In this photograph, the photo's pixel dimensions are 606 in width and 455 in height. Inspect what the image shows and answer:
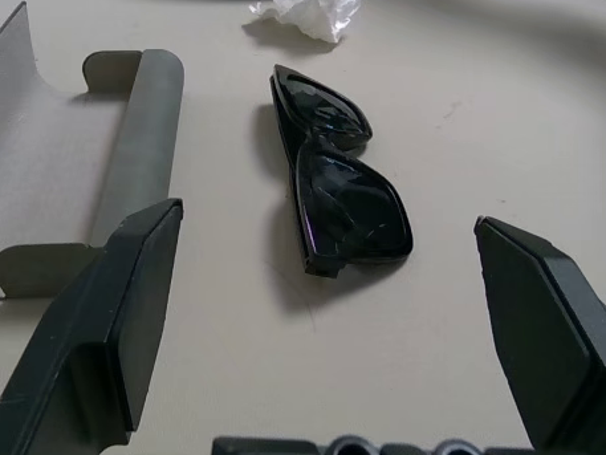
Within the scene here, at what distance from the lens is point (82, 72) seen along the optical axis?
0.298 meters

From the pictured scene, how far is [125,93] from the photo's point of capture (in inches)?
12.01

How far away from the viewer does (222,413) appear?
0.583ft

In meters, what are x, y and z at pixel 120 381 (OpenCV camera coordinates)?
(-0.029, 0.025, 0.083)

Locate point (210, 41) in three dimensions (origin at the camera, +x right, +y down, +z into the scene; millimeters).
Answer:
(-67, -133, 365)

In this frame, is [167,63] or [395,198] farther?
[167,63]

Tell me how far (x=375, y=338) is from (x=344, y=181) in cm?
7.2

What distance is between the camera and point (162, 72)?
0.918 feet

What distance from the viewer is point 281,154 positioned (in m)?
0.277

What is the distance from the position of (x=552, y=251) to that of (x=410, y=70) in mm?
266

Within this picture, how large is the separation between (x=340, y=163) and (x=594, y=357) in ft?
0.560

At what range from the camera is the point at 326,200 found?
8.77 inches

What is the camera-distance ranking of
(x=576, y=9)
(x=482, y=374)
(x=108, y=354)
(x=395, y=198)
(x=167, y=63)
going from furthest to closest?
(x=576, y=9) → (x=167, y=63) → (x=395, y=198) → (x=482, y=374) → (x=108, y=354)

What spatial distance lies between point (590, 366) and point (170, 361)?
0.144 meters

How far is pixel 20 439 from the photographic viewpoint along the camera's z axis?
0.065m

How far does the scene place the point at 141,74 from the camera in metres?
0.273

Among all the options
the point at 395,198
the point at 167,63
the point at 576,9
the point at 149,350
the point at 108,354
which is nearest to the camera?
the point at 108,354

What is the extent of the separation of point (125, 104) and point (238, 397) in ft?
0.633

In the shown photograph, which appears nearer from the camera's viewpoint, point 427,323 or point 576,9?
point 427,323

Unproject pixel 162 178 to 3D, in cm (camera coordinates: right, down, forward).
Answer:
(-6.3, -2.2, 23.0)

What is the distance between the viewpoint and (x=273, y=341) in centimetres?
19.8

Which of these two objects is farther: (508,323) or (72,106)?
(72,106)

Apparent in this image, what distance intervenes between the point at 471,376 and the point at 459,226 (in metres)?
0.076
